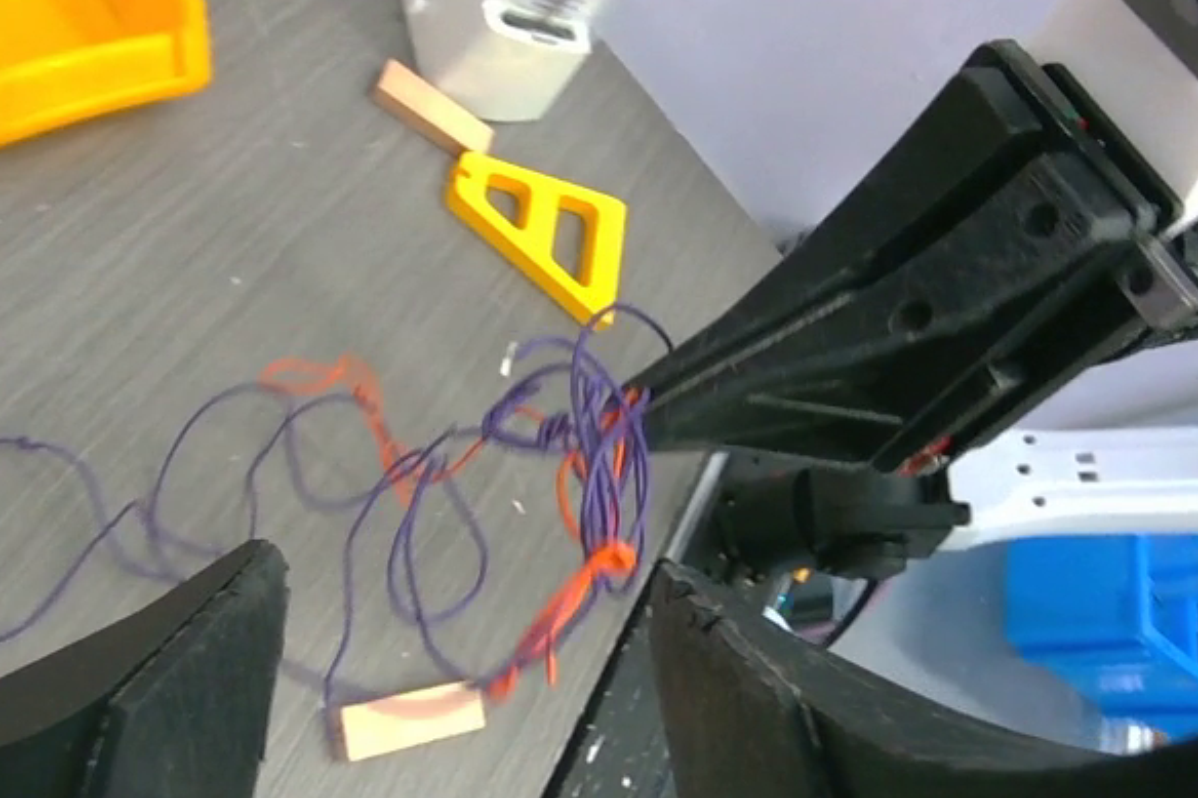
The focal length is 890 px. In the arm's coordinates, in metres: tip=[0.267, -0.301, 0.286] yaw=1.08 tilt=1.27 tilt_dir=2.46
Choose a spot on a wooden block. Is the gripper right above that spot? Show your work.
Wooden block: pixel (413, 101)
Spot straight below the gripper: (125, 694)
Error right in the image: about 0.113 m
Error up in the image: about 0.343 m
Image right, in the arm's axes = (cos(yaw), sin(yaw)) = (cos(1.08), sin(1.08)) = (0.471, 0.882)
Image up, in the arm's axes = (-sin(yaw), cos(yaw)) = (-0.882, 0.471)
Move = error right * image right + error up * image up = 0.113 * (0.471, 0.882) + 0.343 * (-0.882, 0.471) = (-0.249, 0.261) m
Goal = tip + move = (0.267, -0.301) + (-0.249, 0.261) = (0.018, -0.040) m
Distance to move = sqrt((-0.249)^2 + 0.261^2) = 0.361 m
Lined up (within 0.02 m)? 0.361 >= 0.02, so no
